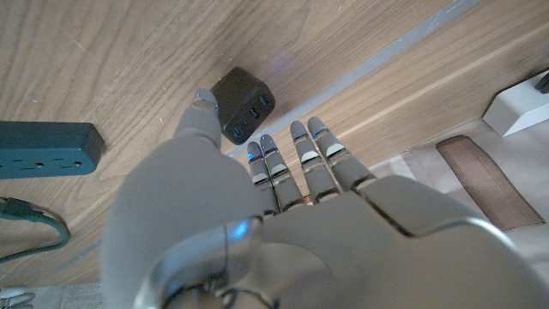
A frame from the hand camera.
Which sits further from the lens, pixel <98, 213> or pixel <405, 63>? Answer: pixel <98, 213>
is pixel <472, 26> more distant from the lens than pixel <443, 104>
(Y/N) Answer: N
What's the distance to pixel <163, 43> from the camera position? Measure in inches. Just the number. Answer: 6.0
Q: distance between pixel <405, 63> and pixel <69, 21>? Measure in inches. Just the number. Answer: 12.1
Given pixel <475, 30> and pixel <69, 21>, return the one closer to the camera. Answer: pixel <69, 21>
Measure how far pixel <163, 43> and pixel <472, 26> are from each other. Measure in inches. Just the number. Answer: 12.0
